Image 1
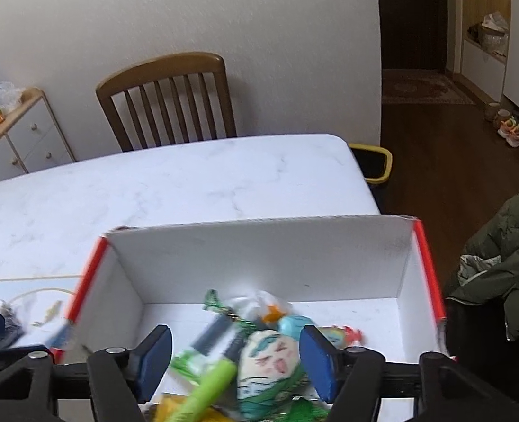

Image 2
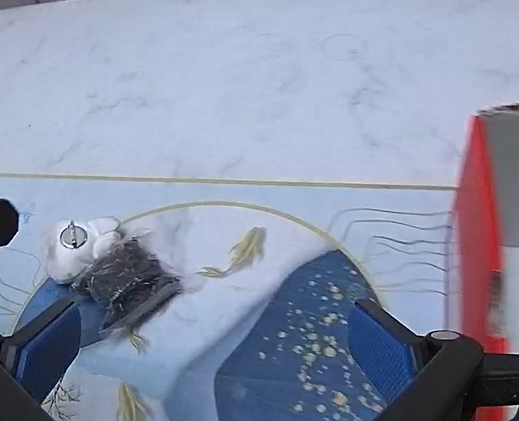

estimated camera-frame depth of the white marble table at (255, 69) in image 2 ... 46 centimeters
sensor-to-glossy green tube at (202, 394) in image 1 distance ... 23 centimeters
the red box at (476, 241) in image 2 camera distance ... 22 centimeters
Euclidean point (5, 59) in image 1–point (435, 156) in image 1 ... 210 centimeters
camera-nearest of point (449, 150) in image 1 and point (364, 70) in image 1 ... point (364, 70) in image 1
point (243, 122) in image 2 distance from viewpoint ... 42 centimeters
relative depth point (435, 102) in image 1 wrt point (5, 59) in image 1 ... 118 centimeters
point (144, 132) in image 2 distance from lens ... 43 centimeters
